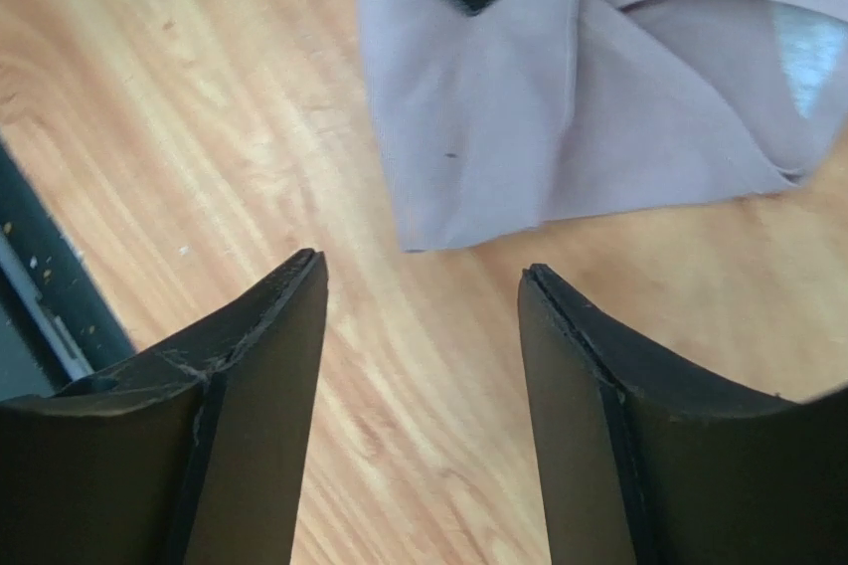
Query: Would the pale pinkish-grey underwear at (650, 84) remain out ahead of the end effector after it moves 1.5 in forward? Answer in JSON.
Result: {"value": true}
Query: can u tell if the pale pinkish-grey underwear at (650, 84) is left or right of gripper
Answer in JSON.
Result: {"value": "right"}
